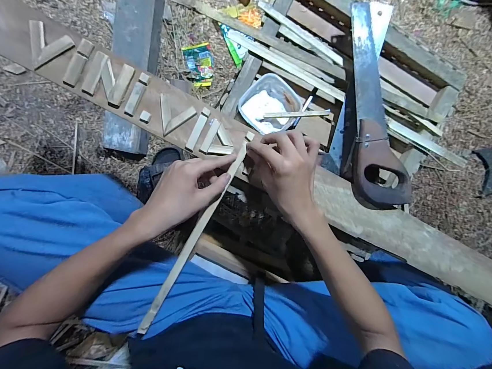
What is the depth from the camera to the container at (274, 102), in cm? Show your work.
Edge pixels: (248, 88), (289, 129)
Actual size parallel to the image plane ≈ 10.6 cm
Size in pixels = √((289 − 248)² + (129 − 88)²) = 58 px
Focal length ≈ 230 px
Depth = focal length × actual size ÷ size in pixels = 230 × 10.6 ÷ 58 = 42.0 cm
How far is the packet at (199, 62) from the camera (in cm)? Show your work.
Edge pixels: (198, 44), (208, 87)
Actual size parallel to the image plane ≈ 14.6 cm
Size in pixels = √((208 − 198)² + (87 − 44)²) = 44 px
Depth = focal length × actual size ÷ size in pixels = 230 × 14.6 ÷ 44 = 76.3 cm
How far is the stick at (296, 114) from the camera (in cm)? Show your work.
Edge pixels: (262, 116), (330, 112)
Actual size parallel to the image plane ≈ 12.0 cm
Size in pixels = √((330 − 262)² + (116 − 112)²) = 68 px
Depth = focal length × actual size ÷ size in pixels = 230 × 12.0 ÷ 68 = 40.6 cm
